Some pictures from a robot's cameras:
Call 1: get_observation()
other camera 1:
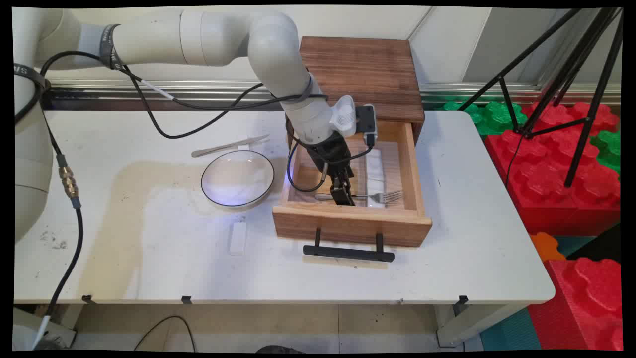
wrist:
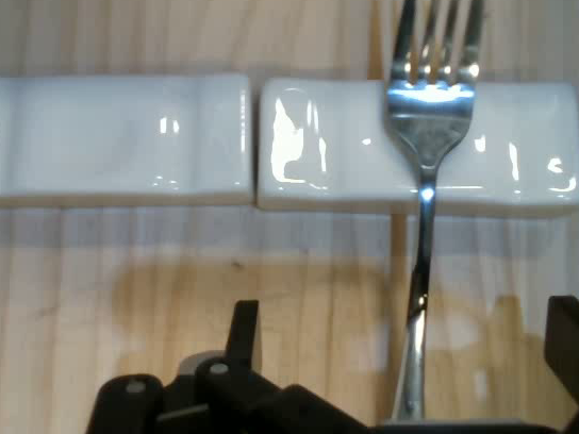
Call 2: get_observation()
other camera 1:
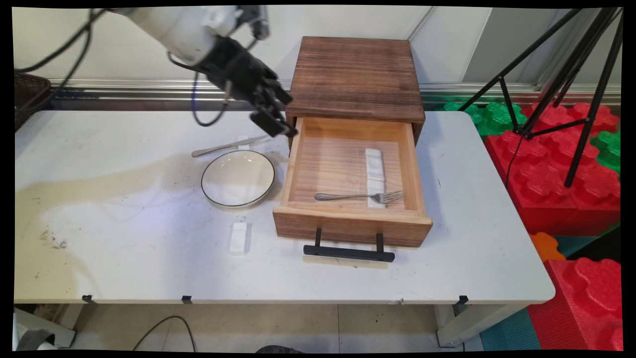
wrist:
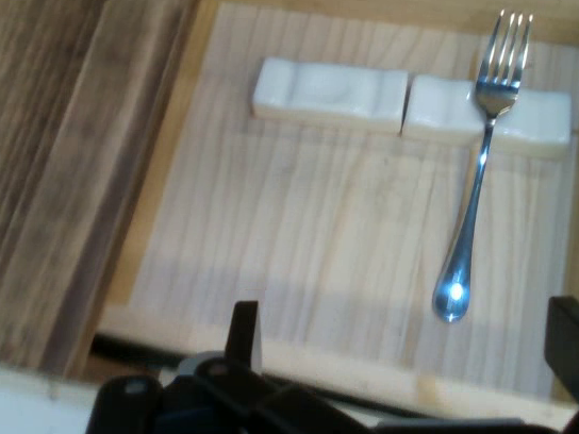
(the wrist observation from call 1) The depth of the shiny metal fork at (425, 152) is 20.6 cm.
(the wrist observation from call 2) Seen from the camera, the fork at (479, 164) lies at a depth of 42.8 cm.
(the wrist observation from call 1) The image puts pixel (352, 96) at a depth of 21.4 cm.
